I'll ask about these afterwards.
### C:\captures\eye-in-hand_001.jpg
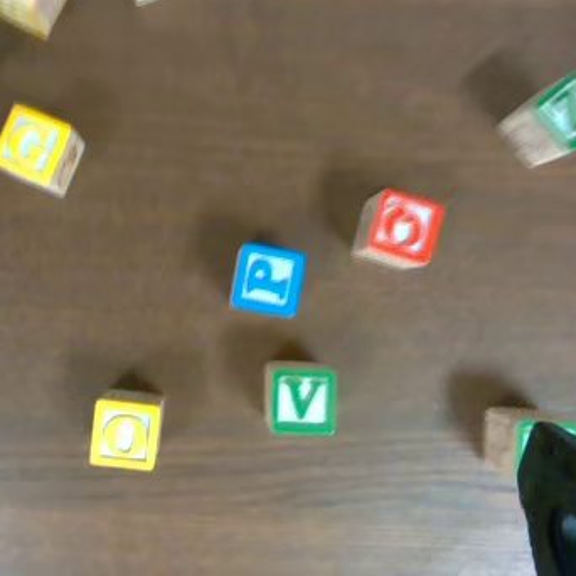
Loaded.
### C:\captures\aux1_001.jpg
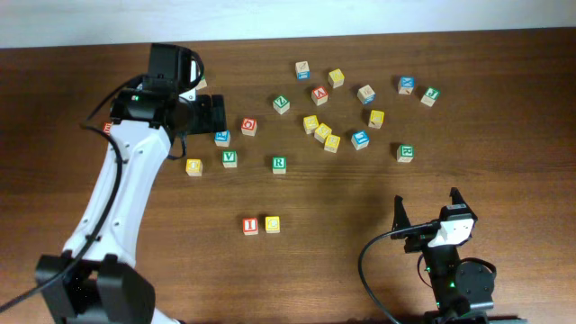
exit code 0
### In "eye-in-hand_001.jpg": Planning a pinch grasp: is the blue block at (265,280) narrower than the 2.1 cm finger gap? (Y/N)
N

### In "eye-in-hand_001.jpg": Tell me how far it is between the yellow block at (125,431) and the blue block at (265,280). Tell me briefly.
It's about 9.7 cm.

